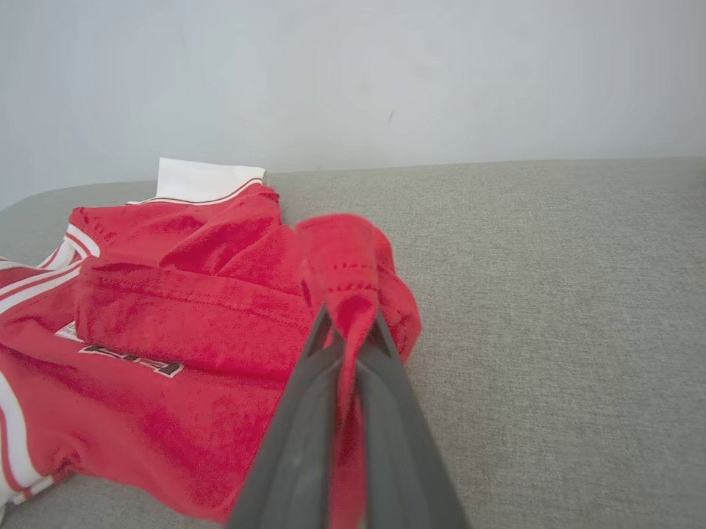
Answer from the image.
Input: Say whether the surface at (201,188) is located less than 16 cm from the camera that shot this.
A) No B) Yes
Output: A)
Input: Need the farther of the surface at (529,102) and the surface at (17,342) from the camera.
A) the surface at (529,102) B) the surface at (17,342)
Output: A)
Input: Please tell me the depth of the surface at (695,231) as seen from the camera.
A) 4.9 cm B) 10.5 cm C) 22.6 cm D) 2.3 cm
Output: C)
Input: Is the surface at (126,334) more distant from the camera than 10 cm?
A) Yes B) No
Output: A)
